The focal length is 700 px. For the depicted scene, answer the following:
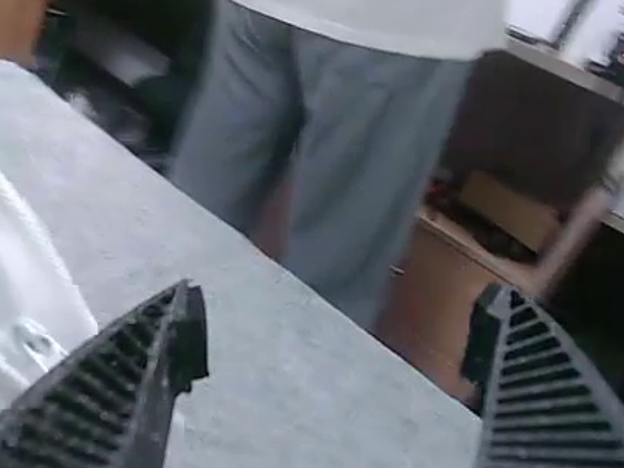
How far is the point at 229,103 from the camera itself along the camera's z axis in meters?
0.907

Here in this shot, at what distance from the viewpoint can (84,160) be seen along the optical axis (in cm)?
64.1

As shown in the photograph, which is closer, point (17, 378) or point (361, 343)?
point (17, 378)

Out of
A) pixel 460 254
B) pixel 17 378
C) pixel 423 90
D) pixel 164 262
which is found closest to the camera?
pixel 17 378

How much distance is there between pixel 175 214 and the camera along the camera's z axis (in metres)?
0.630

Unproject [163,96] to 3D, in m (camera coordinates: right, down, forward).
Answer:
(-0.414, -0.381, 1.917)

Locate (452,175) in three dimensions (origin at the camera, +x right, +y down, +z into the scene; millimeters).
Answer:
(312, -130, 1584)

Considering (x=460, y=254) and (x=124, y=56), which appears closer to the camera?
(x=460, y=254)

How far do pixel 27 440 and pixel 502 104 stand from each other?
151.8 cm

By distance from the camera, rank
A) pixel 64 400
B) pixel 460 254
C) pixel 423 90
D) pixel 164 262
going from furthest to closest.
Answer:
1. pixel 460 254
2. pixel 423 90
3. pixel 164 262
4. pixel 64 400

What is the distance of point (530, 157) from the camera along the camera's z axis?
1.503 m

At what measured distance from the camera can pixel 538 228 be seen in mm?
1452

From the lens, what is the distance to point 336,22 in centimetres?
76.8

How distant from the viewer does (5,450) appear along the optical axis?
8.4cm

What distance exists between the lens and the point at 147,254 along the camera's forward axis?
55.1cm

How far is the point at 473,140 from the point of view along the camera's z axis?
5.070ft

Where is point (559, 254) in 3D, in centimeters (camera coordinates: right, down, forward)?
(48.3, 3.9, 142.8)

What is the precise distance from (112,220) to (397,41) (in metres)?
0.380

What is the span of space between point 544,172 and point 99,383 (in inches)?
58.87

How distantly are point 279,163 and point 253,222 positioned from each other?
0.099m

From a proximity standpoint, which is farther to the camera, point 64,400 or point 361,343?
point 361,343

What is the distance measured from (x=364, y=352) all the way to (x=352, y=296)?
35.2 centimetres

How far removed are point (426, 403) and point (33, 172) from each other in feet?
1.211
